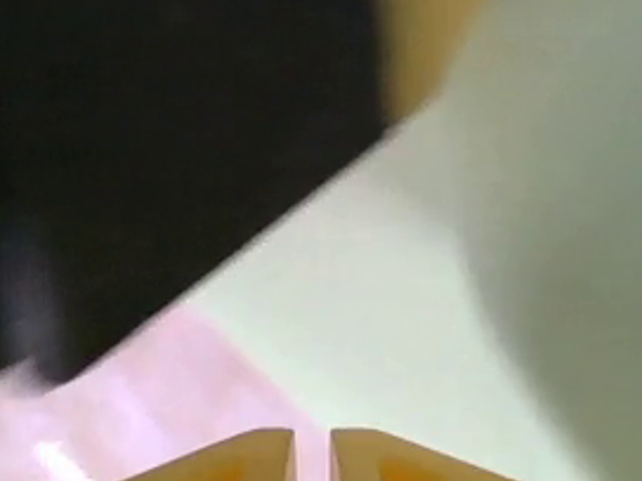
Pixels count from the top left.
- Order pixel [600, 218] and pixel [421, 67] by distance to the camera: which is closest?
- Pixel [421, 67].
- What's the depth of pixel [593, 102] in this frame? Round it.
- 10 cm.
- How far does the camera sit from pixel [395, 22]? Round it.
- 7 cm.
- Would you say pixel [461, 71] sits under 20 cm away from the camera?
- Yes.
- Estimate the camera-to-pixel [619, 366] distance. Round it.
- 11 cm.
